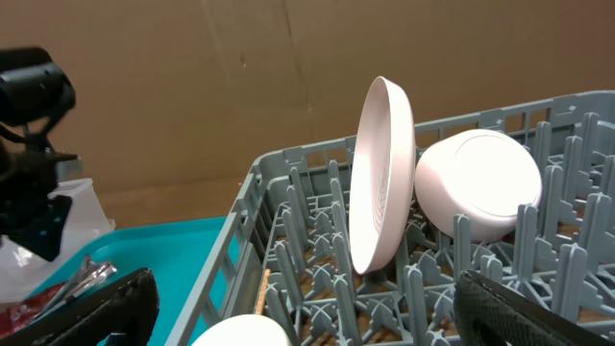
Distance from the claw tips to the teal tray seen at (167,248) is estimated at 44.8 centimeters.
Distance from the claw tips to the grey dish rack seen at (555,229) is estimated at 34.2 centimeters.
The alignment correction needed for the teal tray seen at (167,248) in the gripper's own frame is 21.4 centimeters left and 23.7 centimeters down.
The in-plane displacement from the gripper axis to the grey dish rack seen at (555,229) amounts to 25.7 centimeters right and 11.5 centimeters down.
